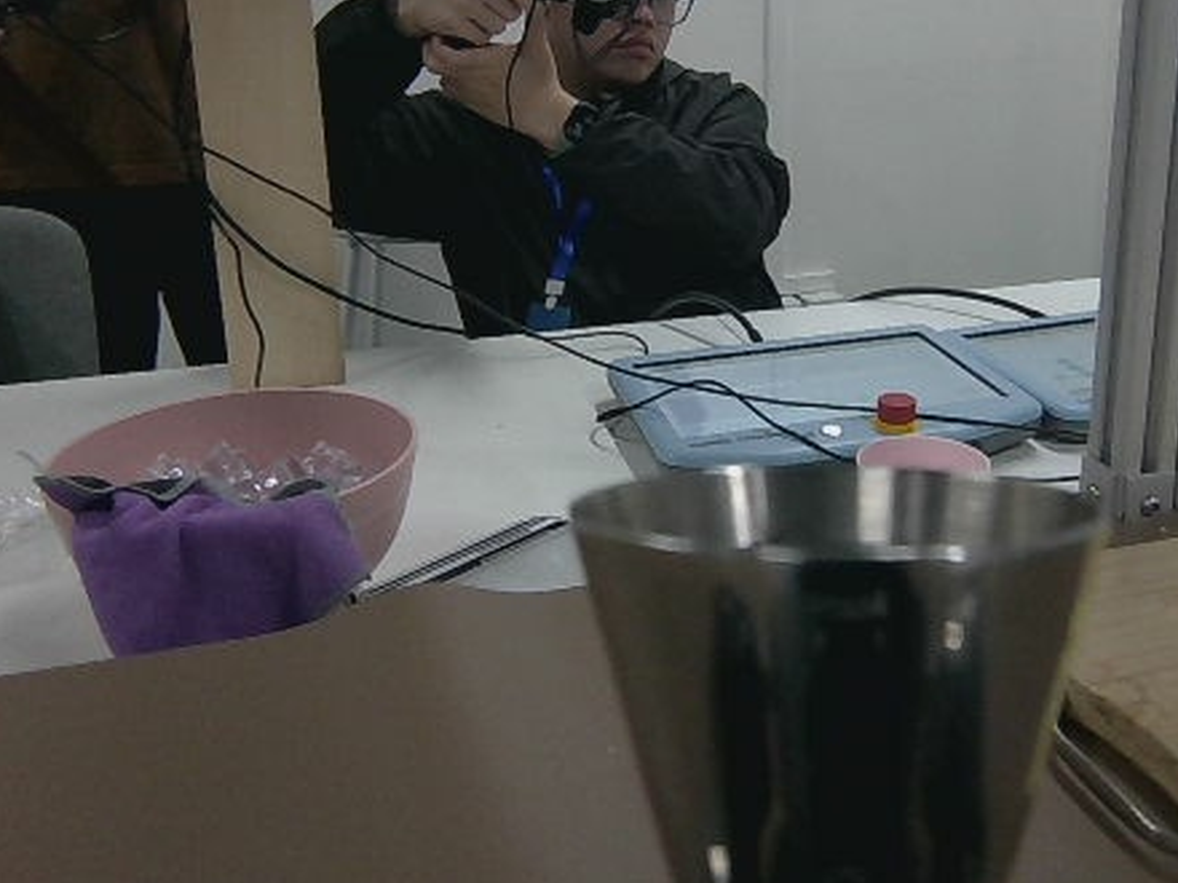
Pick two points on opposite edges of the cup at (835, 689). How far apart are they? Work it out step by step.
True size ≈ 5.0 cm
Edge pixels: (617, 689), (1058, 689)
Size in the image = 1058 - 617 = 441 px
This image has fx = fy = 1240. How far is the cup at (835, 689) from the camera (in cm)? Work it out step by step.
Distance = focal length × true size / size in the image = 1240 × 5.0 / 441 = 14.1 cm
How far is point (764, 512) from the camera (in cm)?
17.8
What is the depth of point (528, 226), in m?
1.40
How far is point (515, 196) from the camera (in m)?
1.39
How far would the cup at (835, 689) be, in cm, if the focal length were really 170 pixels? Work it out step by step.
Distance = focal length × true size / size in the image = 170 × 5.0 / 441 = 1.9 cm
